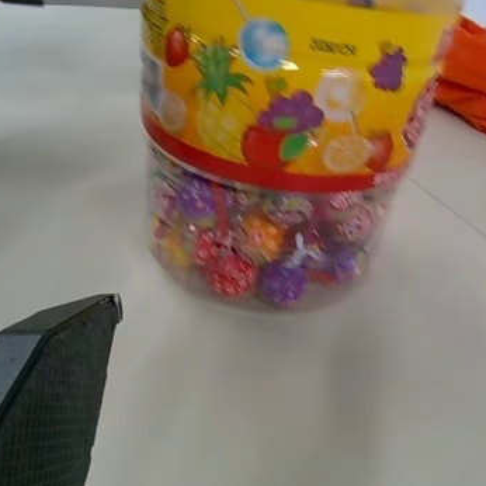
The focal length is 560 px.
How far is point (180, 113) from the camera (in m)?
0.23
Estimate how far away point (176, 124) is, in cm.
23.8
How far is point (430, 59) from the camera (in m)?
0.23
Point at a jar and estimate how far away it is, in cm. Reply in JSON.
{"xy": [294, 47], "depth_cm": 20.6}
